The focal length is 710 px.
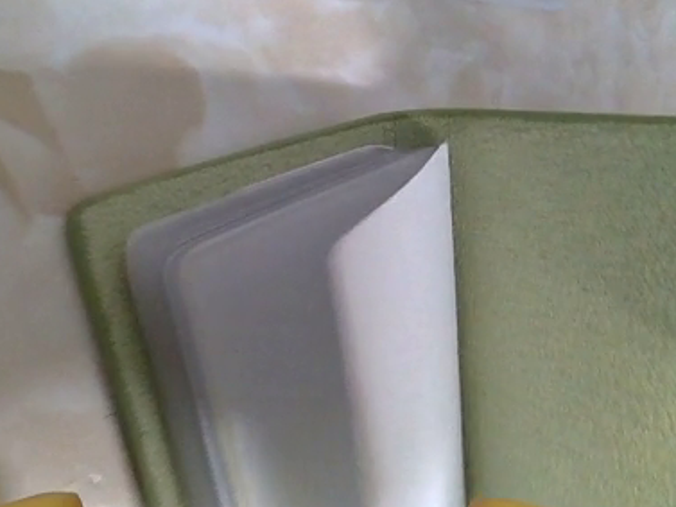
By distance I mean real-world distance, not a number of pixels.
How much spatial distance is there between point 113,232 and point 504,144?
2.80 inches

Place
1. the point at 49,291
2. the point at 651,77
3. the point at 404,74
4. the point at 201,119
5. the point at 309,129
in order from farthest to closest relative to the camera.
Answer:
the point at 651,77, the point at 404,74, the point at 309,129, the point at 201,119, the point at 49,291

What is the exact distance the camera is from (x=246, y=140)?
127 mm

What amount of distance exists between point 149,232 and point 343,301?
0.106 ft

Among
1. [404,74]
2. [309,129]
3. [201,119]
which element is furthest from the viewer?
[404,74]

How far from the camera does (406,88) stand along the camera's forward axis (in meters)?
0.17

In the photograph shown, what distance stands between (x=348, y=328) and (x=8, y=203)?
5.5 cm

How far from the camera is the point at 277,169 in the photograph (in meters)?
0.13

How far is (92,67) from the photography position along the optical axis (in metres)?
0.10

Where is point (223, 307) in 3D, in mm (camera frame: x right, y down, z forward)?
(-16, 8, 99)

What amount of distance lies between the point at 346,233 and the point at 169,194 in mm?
29

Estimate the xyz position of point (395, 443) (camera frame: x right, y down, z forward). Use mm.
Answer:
(10, 34, 127)

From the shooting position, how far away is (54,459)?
100mm

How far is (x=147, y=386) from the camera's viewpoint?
109 mm

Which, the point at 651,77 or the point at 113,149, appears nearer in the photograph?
the point at 113,149

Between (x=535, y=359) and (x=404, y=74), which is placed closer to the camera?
(x=535, y=359)

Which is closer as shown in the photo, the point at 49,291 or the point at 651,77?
the point at 49,291

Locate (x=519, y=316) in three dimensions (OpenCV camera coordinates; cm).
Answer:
(3.5, 1.2, 14.1)

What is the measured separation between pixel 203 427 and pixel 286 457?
1.5 cm

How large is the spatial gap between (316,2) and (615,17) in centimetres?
16.4

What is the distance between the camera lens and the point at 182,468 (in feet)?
0.36

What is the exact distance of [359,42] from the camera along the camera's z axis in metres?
0.15

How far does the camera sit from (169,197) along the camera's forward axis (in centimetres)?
11.2
